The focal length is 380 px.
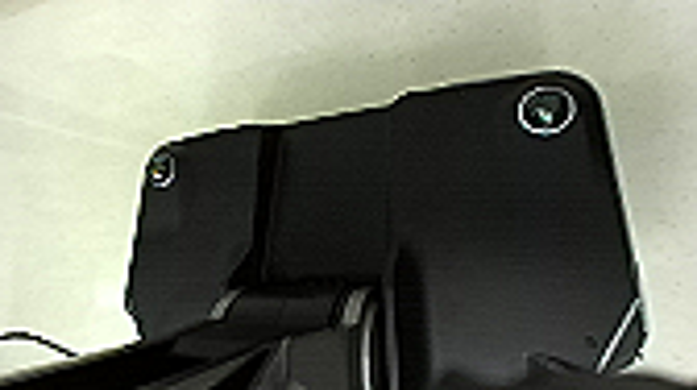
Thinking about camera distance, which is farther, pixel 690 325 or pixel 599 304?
pixel 690 325

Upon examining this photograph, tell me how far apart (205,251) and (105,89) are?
854mm

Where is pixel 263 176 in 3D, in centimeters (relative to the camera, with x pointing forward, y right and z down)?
(52.9, -11.8, -2.6)

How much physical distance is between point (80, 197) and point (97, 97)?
0.30 metres

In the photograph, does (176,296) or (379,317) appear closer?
(379,317)

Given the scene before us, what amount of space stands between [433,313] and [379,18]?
25.78 inches

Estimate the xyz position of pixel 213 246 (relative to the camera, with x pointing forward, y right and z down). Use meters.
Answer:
(0.518, -0.185, 0.072)

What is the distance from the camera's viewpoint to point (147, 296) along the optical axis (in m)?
0.55

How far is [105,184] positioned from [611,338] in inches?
45.46

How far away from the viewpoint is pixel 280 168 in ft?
1.81

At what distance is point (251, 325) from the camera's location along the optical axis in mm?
358

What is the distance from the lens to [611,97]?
0.63 metres

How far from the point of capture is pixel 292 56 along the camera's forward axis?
0.87 metres

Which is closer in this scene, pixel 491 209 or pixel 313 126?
pixel 491 209

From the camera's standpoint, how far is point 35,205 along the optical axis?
1140 millimetres

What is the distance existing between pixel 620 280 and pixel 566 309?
0.06 meters

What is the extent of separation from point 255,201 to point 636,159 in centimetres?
59.7

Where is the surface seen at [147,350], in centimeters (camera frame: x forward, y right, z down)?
(28.1, -15.0, 11.7)

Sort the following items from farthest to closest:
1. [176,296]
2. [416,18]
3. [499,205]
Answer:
[416,18], [176,296], [499,205]

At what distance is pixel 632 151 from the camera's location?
602 millimetres

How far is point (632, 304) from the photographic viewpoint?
1.124ft

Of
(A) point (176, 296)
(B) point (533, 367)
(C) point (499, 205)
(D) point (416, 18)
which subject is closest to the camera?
(B) point (533, 367)

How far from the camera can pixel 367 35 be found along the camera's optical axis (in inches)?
31.97
